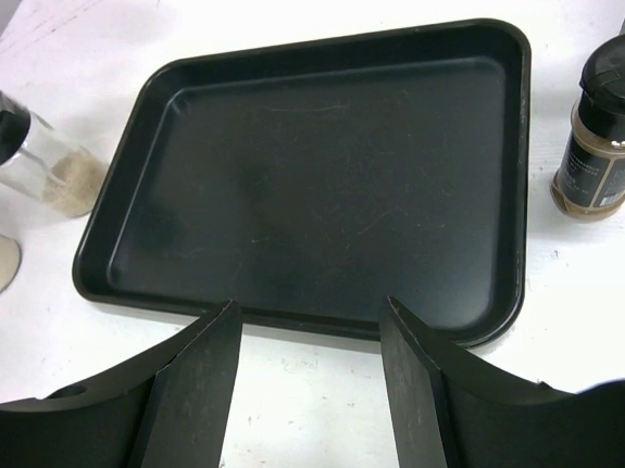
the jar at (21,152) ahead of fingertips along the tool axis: 0.197 m.
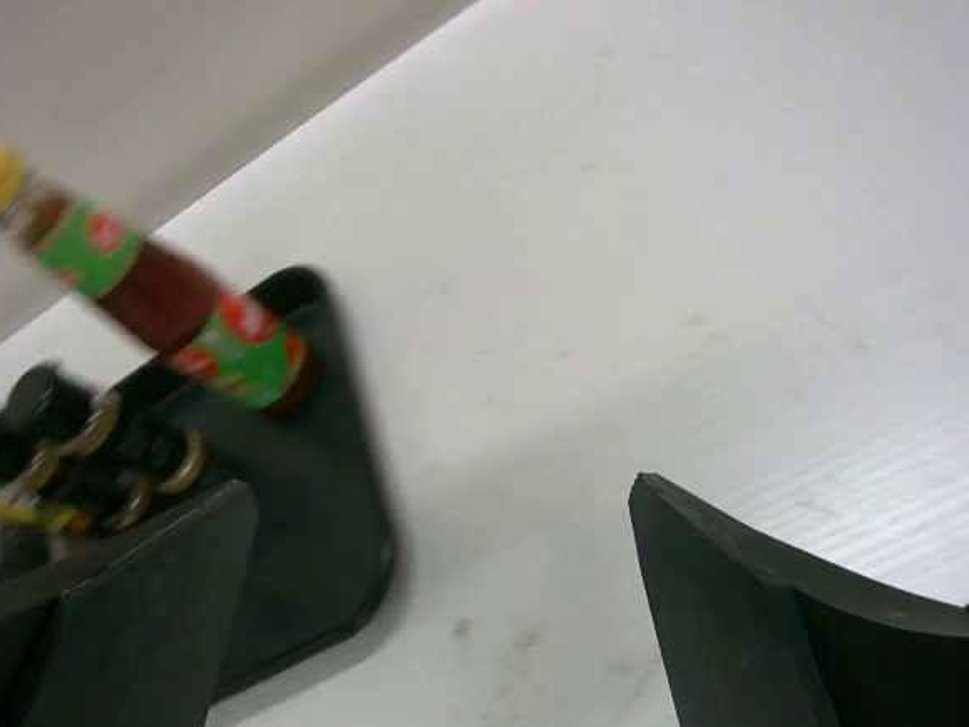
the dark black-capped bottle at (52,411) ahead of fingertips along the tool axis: 0.133 m.
